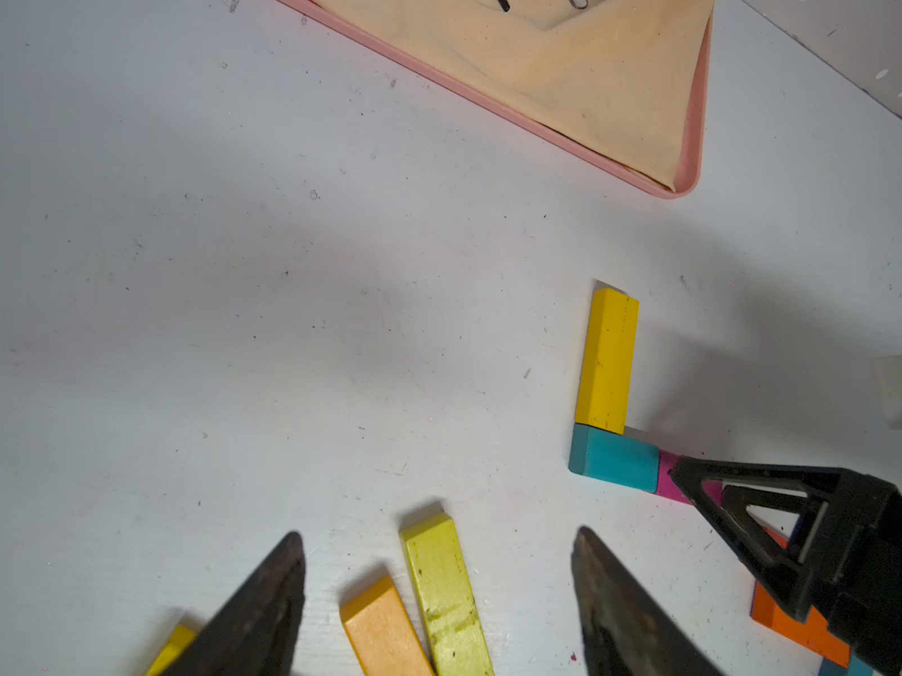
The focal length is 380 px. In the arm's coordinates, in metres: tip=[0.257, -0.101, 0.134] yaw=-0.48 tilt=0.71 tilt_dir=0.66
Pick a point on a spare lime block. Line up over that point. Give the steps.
Spare lime block: at (446, 596)
Going straight down, the gripper lands at: (359, 466)
Offset right in the image ≈ 0.046 m
Offset up in the image ≈ -0.063 m
Image right, in the arm's axes = (cos(yaw), sin(yaw)) = (cos(-0.48), sin(-0.48)) = (0.887, -0.462)
Image up, in the arm's axes = (-sin(yaw), cos(yaw)) = (0.462, 0.887)
Move = offset right × image right + offset up × image up = 0.046 × (0.887, -0.462) + (-0.063) × (0.462, 0.887) = (0.012, -0.077) m
New position = tip + move = (0.257, -0.101) + (0.012, -0.077) = (0.269, -0.178) m
Length of the move = √(0.012² + (-0.077)²) = 0.078 m
Lined up to begin with (within 0.02 m)? 0.078 ≥ 0.02, so no
